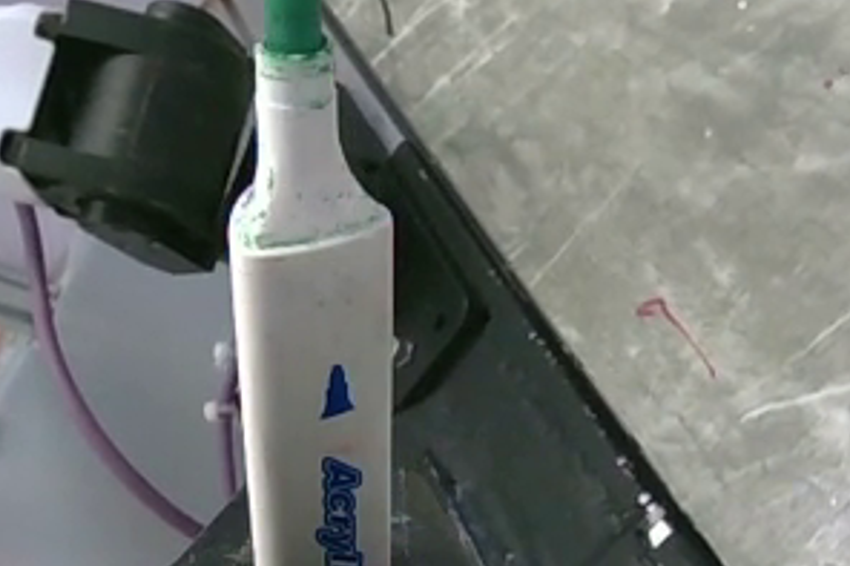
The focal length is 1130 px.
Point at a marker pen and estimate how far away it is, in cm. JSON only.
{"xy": [308, 237], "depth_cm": 8.8}
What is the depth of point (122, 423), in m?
0.636
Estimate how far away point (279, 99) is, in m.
0.084
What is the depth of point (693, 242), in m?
0.351
